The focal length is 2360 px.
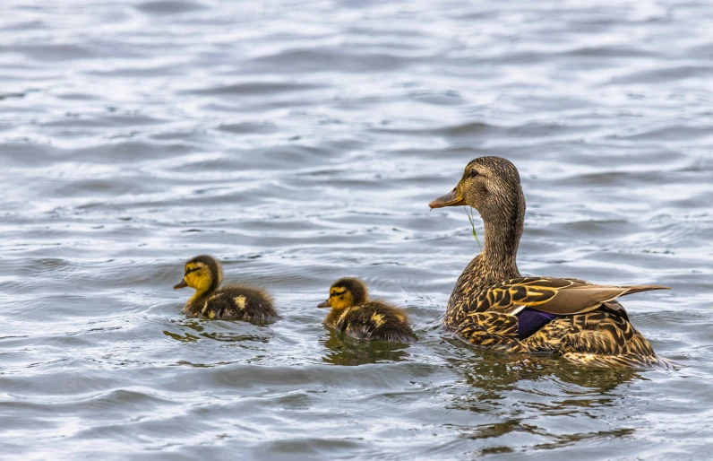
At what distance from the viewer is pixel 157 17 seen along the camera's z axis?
134ft

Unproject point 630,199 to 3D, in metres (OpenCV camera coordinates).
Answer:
(2.70, -0.30, 23.27)

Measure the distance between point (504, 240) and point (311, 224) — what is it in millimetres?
5627

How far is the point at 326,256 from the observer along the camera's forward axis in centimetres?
1950

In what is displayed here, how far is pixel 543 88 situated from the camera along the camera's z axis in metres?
32.4

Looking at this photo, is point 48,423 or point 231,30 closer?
point 48,423

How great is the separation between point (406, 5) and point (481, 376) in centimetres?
2992

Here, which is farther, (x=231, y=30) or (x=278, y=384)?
(x=231, y=30)

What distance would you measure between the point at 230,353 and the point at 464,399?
2.06m

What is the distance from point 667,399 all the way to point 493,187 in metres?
3.46

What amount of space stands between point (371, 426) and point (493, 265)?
4140 mm

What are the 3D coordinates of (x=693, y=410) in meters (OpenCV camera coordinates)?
(1.79, 0.95, 12.52)

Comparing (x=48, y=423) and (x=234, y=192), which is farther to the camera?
(x=234, y=192)

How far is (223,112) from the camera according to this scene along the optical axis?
97.7 ft

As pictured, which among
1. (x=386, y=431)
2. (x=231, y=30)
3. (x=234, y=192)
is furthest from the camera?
(x=231, y=30)

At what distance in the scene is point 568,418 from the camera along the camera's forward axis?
40.0ft

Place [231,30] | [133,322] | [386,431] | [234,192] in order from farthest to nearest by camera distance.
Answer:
1. [231,30]
2. [234,192]
3. [133,322]
4. [386,431]

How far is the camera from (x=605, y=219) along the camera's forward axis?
21797 mm

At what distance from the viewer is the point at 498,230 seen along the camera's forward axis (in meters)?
16.0

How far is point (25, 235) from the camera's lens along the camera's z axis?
20.1 m

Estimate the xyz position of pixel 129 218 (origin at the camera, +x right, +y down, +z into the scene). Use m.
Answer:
(-2.06, -0.11, 21.39)

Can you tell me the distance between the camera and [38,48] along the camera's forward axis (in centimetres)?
3531

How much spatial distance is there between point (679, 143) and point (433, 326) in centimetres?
1185
